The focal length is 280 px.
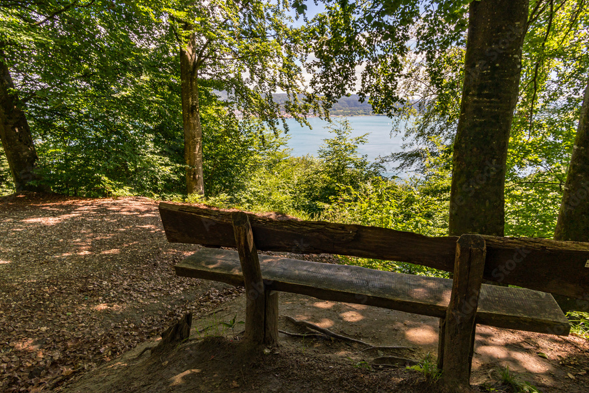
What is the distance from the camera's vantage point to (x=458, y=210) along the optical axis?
12.4 ft

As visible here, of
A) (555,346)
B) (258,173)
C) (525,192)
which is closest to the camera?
(555,346)

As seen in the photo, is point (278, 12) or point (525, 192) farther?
point (278, 12)

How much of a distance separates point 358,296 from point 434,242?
0.72 metres

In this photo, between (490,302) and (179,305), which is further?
(179,305)

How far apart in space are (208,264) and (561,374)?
11.6 feet

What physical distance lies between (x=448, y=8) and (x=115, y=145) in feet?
33.3

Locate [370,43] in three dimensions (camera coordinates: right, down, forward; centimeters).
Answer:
(129, -259, 465)

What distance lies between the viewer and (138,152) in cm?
1004

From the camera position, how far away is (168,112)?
36.5ft

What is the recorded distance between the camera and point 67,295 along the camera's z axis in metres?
4.26

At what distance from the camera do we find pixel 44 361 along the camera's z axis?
3.20 meters

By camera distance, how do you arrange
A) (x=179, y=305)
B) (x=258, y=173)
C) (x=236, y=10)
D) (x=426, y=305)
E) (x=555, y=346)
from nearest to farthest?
1. (x=426, y=305)
2. (x=555, y=346)
3. (x=179, y=305)
4. (x=236, y=10)
5. (x=258, y=173)

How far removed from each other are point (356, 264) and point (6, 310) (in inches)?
231

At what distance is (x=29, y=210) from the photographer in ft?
25.6

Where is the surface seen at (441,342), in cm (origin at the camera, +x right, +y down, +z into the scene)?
(124, 123, 237)

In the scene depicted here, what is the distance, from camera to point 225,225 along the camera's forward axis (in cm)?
238

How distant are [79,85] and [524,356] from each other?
11502 mm

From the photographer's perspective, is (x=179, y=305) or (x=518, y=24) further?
(x=179, y=305)

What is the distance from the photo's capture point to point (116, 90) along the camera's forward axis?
8.77m

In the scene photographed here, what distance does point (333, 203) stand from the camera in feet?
38.0

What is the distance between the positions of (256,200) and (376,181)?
591cm

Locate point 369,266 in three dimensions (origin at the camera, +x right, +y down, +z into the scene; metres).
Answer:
(1.66, 1.53, 6.17)
